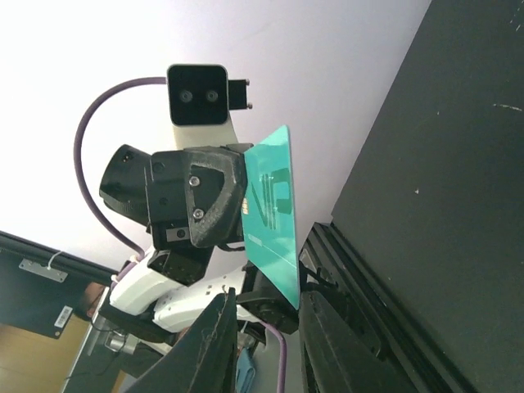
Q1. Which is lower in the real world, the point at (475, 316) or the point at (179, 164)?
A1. The point at (475, 316)

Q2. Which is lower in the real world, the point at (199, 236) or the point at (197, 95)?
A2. The point at (199, 236)

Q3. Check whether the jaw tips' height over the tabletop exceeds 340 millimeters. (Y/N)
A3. N

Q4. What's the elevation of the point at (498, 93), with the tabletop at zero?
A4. Approximately 0 millimeters

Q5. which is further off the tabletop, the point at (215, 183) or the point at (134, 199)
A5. The point at (134, 199)

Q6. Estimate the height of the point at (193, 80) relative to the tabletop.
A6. Approximately 274 millimeters

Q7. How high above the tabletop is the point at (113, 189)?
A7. Approximately 316 millimeters

